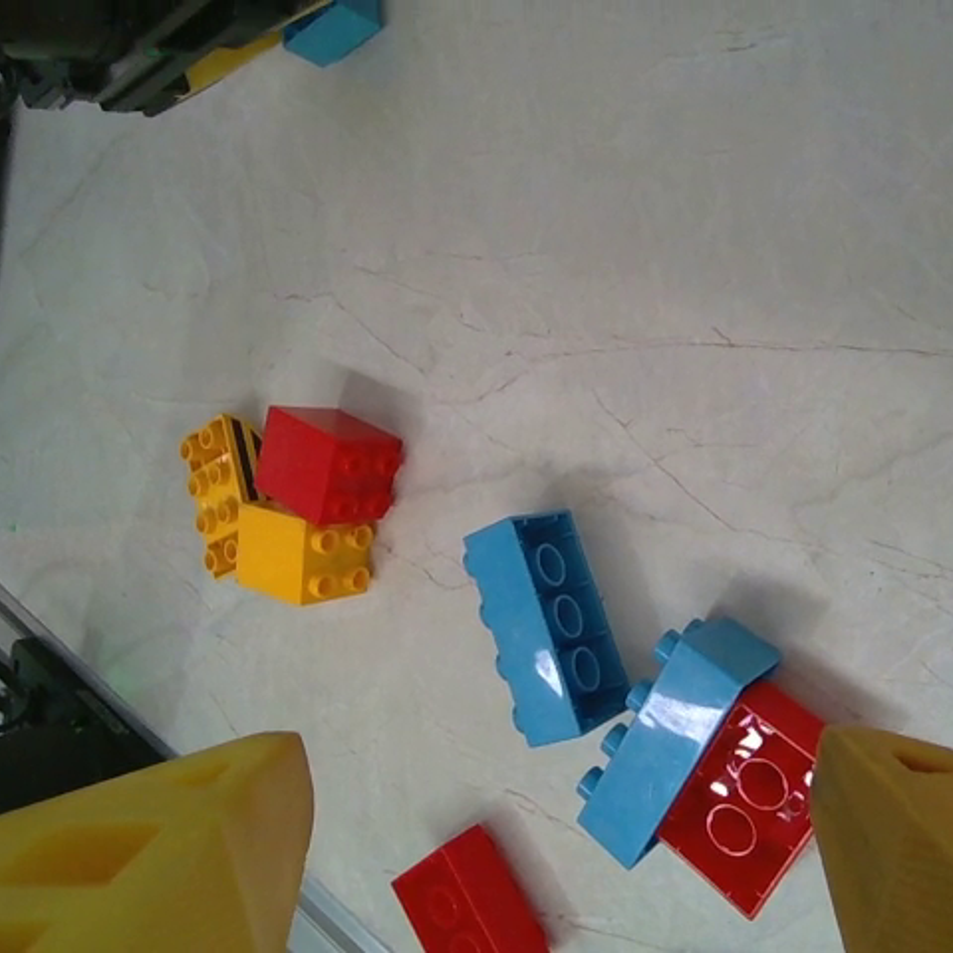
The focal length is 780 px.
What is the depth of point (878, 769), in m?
0.077
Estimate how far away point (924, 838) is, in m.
0.067
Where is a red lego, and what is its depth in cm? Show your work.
Position in the image: (739, 822)
Edge pixels: (706, 877), (808, 712)
Apparent size = √((808 − 706)² + (877 − 712)²) = 194 px
True size ≈ 5.1 cm
Distance from the camera = focal length × true size / apparent size = 780 × 5.1 / 194 = 20.5 cm
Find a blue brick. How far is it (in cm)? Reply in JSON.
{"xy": [328, 34], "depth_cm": 28.1}
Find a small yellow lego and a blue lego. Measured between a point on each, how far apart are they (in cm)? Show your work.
Small yellow lego: pixel (302, 564), depth ≈ 27.3 cm
Blue lego: pixel (558, 664), depth ≈ 21.5 cm
Gap across the image ≈ 9.1 cm
Depth gap = 27.3 − 21.5 = 5.8 cm
Straight-line distance = √(gap across the image² + depth gap²) = √(9.1² + 5.8²) = 10.8 cm
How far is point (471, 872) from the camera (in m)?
0.253
